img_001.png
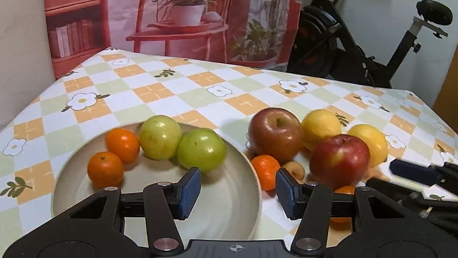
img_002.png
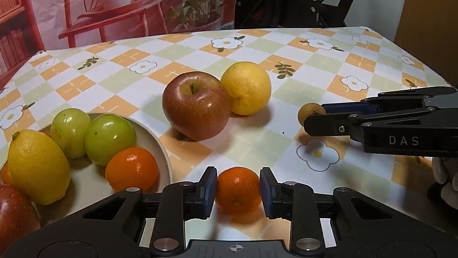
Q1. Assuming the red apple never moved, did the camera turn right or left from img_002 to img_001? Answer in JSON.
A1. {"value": "left"}

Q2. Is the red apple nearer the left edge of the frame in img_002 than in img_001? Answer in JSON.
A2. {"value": "yes"}

